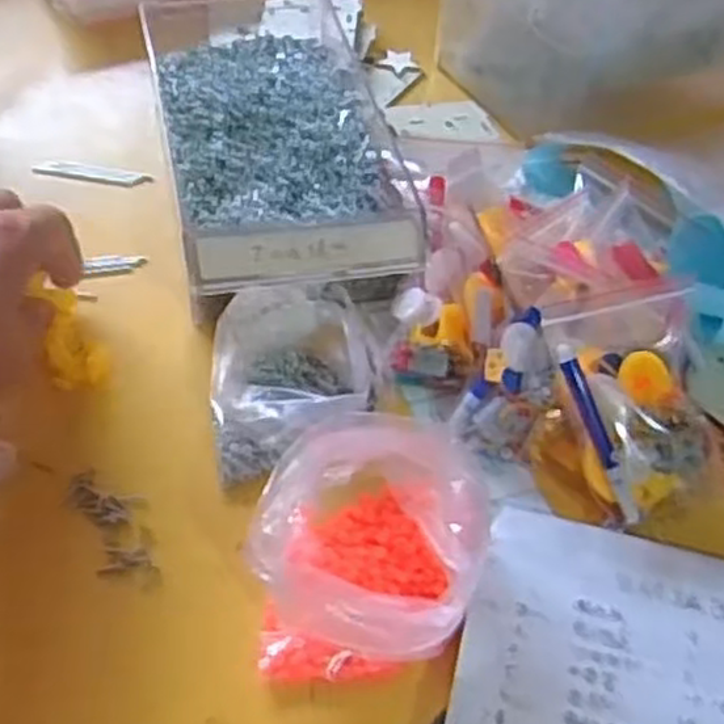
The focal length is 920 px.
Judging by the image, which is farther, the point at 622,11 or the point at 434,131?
the point at 434,131

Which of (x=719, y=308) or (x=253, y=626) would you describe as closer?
(x=253, y=626)

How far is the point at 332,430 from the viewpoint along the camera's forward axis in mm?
379

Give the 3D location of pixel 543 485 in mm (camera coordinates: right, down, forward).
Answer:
(85, 58, 436)

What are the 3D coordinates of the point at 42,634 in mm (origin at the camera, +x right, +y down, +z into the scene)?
(-126, 107, 368)

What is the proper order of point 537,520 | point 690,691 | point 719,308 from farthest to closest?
1. point 719,308
2. point 537,520
3. point 690,691

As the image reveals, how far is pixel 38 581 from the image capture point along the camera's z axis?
0.38 meters

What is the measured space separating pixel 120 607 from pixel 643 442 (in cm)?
23.4

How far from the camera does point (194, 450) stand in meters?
0.43

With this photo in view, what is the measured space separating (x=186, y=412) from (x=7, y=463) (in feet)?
0.27

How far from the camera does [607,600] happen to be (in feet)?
1.27

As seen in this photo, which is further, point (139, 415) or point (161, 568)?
point (139, 415)

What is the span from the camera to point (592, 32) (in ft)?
1.84

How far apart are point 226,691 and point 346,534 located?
0.08m

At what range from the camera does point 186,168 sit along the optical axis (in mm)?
503

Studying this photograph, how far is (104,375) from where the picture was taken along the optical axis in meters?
0.45

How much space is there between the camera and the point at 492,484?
0.43 m

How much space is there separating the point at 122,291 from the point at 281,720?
0.24 metres

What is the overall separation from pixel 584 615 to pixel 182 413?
20.4cm

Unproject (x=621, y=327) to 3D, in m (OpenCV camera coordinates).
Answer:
(0.126, -0.017, 0.447)

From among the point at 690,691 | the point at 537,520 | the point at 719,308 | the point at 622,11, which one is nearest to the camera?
the point at 690,691

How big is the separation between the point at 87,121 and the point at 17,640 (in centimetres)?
39.4

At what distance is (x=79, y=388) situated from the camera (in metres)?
0.45
